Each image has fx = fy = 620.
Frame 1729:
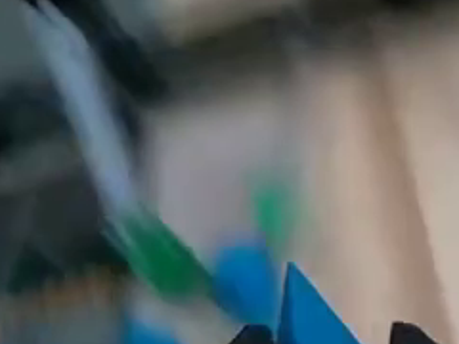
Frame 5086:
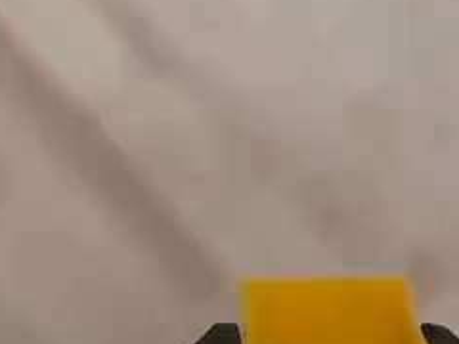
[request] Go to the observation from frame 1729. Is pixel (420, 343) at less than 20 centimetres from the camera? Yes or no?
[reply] yes
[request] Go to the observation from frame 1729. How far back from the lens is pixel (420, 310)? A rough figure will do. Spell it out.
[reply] thirty-one centimetres
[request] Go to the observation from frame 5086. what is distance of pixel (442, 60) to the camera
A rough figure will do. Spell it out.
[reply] twenty-nine centimetres
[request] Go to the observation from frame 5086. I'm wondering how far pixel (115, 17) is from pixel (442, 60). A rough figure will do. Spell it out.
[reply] fifteen centimetres
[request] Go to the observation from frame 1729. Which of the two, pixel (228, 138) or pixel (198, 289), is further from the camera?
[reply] pixel (228, 138)
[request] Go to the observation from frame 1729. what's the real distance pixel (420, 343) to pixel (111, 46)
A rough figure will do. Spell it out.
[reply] thirty-six centimetres
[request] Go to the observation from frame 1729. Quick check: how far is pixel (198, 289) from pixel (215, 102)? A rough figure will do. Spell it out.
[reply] sixteen centimetres
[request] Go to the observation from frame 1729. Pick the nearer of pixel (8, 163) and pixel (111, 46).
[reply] pixel (111, 46)
